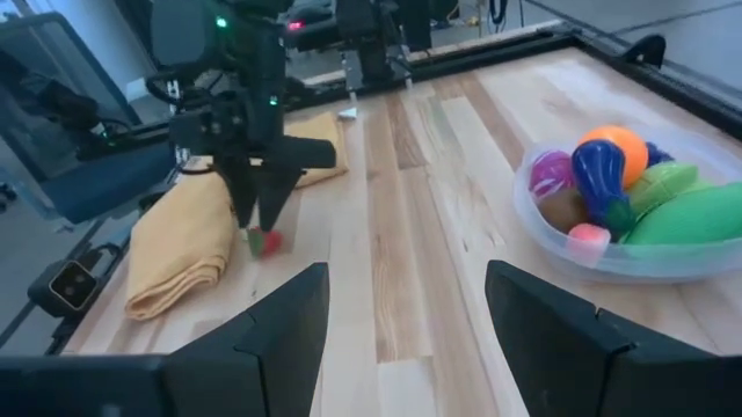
State whether the yellow cloth at (183, 231) appears left or right of the gripper. Reply in plain English.
Left for the yellow cloth at (183, 231).
At what distance from the camera does the yellow cloth at (183, 231) appear? Measure in metres. Reply in plain English.
Looks like 0.460 metres.
